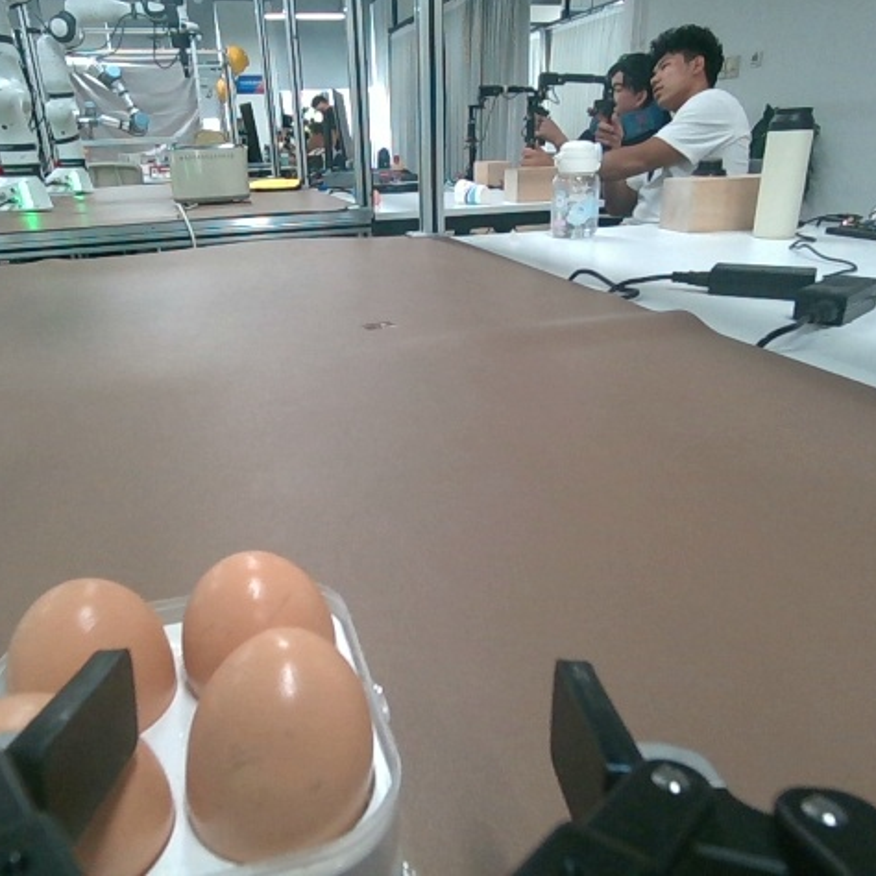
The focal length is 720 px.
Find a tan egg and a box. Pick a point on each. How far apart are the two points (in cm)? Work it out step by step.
Tan egg: at (278, 747), depth: about 14.2 cm
Box: at (697, 202), depth: about 139.7 cm
Offset in the image plane: about 80.6 cm
Depth offset = 139.7 - 14.2 = 125.5 cm
Distance = sqrt(offset in the image plane^2 + depth offset^2) = sqrt(80.6^2 + 125.5^2) = 149.2 cm
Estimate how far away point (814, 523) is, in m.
0.336
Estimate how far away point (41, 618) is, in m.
0.170
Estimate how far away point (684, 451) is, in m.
0.418
